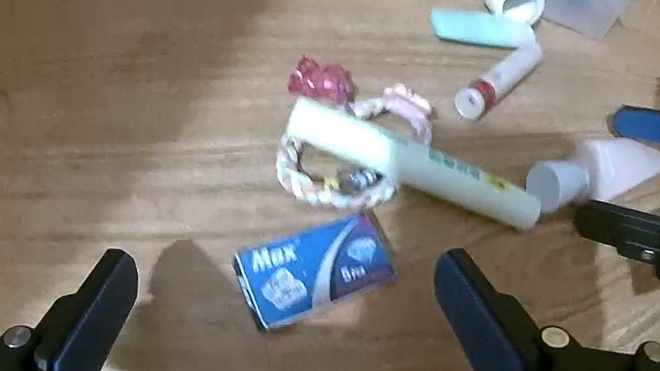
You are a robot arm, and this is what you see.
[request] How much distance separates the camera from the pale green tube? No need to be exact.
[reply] 14 centimetres
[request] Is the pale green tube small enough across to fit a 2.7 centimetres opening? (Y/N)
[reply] Y
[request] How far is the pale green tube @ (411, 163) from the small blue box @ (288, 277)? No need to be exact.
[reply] 6 centimetres
